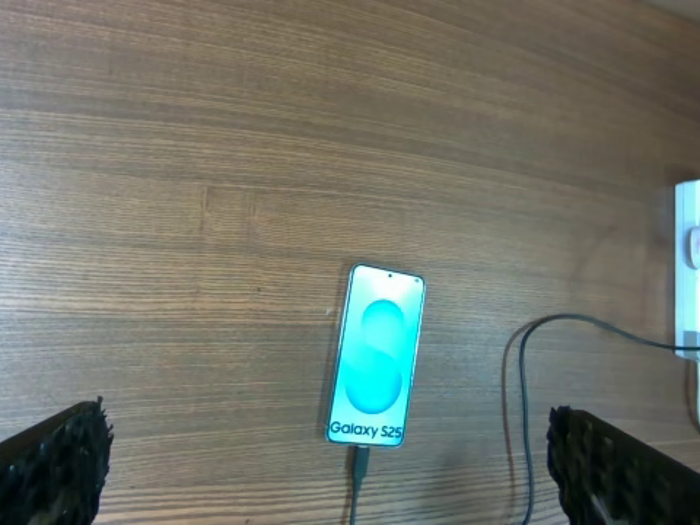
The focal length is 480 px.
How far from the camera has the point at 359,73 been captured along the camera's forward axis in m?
0.416

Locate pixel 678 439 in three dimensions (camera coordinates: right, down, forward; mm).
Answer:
(372, 201, 539)

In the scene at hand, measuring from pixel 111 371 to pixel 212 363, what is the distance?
69 millimetres

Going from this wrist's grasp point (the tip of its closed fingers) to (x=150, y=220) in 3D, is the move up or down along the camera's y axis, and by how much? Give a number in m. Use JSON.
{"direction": "up", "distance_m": 0.064}

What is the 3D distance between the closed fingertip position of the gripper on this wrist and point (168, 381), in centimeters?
28.0

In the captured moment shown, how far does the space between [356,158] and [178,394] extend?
0.237 meters

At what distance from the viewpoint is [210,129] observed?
364 mm

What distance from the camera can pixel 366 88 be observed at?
0.418 metres

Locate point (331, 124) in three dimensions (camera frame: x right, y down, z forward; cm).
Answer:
(-1.6, -11.7, 40.3)

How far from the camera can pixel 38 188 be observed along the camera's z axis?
31.6 centimetres

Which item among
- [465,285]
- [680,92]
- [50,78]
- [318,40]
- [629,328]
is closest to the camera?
[50,78]

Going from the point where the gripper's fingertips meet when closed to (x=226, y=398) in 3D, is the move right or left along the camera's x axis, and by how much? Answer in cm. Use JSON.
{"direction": "left", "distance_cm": 9.0}

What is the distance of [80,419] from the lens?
84 mm

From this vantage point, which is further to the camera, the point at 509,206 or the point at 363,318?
the point at 509,206

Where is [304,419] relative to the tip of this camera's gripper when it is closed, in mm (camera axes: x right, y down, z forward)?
(-33, 91, 280)

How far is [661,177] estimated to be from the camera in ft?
1.834

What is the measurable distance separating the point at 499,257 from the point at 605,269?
0.142m

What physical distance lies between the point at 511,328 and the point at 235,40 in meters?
0.356

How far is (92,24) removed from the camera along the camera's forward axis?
33.6cm

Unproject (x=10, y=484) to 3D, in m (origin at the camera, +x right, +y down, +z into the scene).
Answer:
(-0.049, 0.032, 0.066)

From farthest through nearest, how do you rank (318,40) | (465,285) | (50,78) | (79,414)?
(465,285)
(318,40)
(50,78)
(79,414)

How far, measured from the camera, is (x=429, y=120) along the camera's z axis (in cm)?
44.1

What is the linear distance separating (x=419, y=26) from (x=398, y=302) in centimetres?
25.9

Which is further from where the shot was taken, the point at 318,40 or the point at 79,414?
the point at 318,40

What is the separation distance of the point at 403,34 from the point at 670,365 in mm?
467

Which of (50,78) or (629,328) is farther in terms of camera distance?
(629,328)

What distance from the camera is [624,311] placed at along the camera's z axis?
520 millimetres
